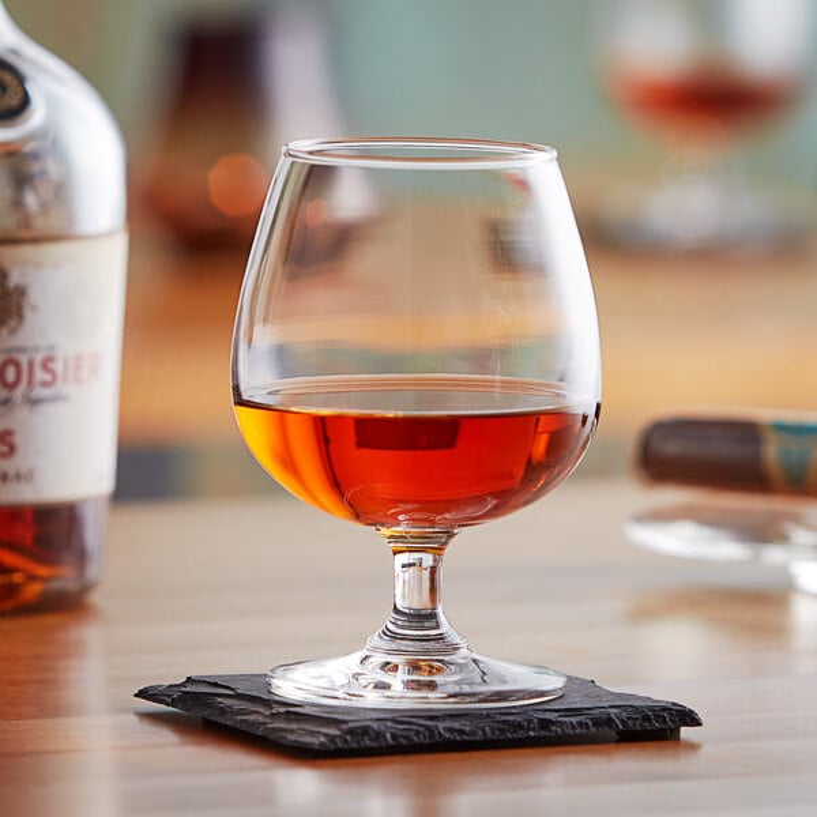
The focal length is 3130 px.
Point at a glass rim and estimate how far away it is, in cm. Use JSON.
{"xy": [414, 161], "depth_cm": 68.9}
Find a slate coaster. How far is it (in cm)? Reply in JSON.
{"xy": [422, 727], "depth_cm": 67.3}
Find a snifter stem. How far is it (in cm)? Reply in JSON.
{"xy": [417, 598], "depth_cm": 71.7}
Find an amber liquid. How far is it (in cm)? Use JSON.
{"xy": [415, 445], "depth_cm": 69.2}
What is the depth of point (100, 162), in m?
0.860
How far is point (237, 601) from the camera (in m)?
0.860
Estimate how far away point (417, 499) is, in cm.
70.1
